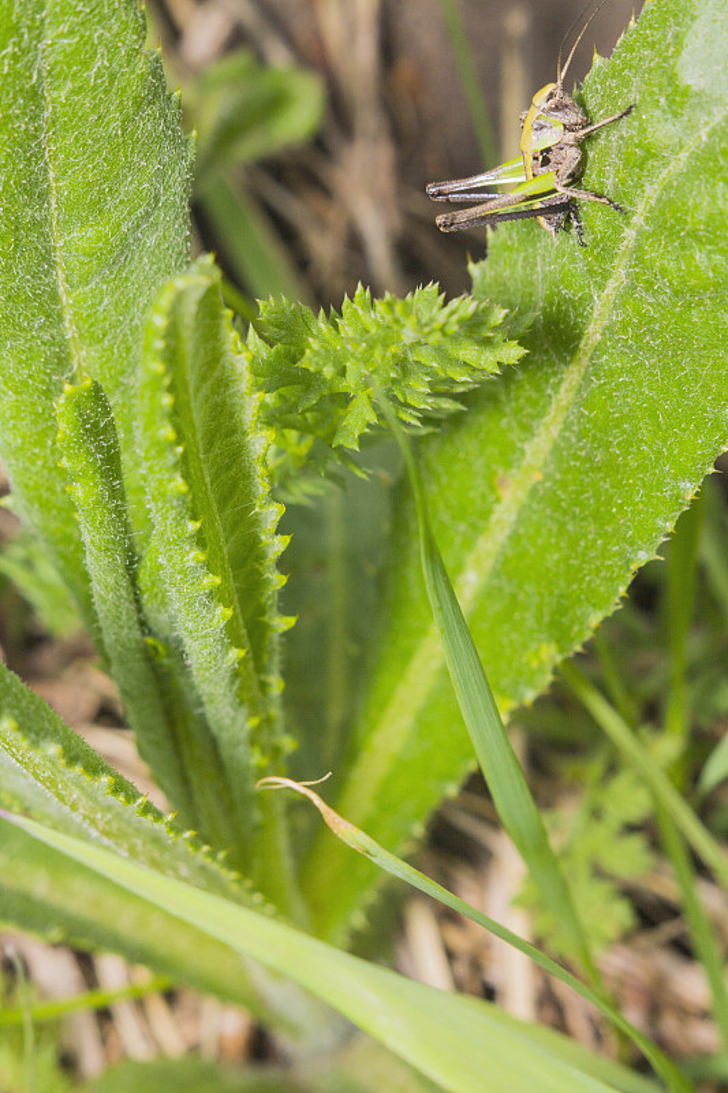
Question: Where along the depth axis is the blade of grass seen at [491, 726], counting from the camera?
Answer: About 14.9 centimetres.

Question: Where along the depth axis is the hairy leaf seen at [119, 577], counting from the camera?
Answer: About 15.2 centimetres.

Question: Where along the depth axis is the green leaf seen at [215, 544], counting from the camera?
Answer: About 14.4 centimetres.

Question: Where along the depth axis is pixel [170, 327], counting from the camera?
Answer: About 12.5 centimetres.

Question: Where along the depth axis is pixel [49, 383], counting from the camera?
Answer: About 15.5 centimetres.

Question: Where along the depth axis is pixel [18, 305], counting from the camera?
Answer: About 14.9 centimetres.

